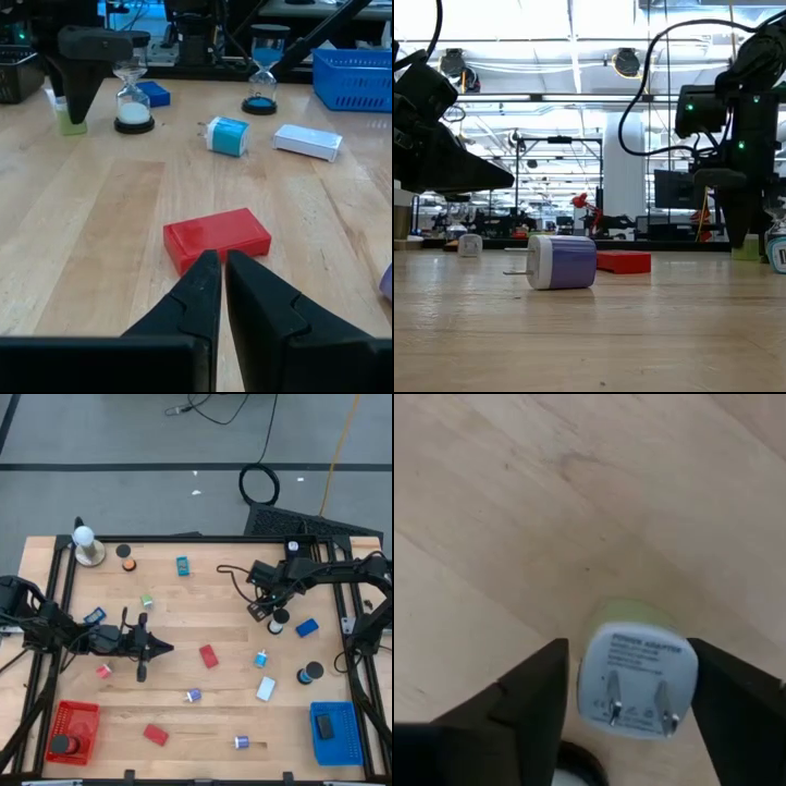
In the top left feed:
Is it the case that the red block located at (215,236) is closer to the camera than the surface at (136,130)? Yes
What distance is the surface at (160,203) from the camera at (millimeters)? 276 mm
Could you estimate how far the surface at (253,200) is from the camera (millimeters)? 284 mm
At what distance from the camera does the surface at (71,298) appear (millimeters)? 196 mm
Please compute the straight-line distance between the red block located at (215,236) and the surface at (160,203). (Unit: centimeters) 7.1 cm
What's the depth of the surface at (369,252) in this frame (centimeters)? 23.7 cm
